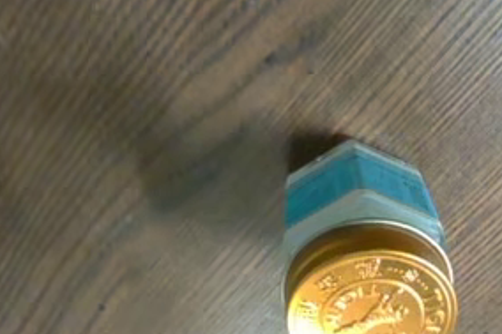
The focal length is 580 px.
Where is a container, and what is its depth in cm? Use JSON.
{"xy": [368, 280], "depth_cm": 11.7}
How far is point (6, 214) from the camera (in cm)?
17.3
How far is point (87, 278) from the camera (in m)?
0.185
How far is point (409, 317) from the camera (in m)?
0.121
